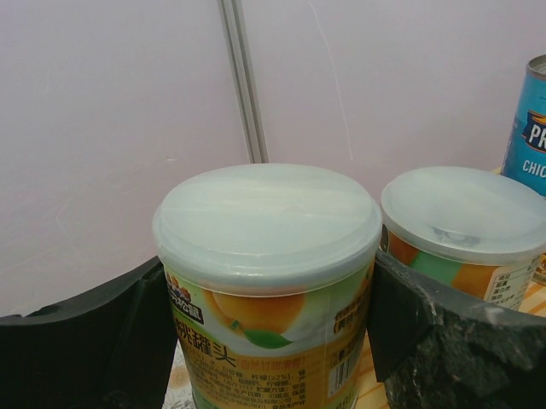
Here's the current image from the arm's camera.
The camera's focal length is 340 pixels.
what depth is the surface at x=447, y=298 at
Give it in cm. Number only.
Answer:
8.3
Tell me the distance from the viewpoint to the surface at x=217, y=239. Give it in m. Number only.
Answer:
0.088
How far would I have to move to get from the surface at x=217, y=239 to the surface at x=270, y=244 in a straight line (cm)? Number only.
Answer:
1.4
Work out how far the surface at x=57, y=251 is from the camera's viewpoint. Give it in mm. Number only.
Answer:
516
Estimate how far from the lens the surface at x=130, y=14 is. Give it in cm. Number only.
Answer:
50.4
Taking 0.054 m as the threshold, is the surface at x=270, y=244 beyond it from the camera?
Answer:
yes
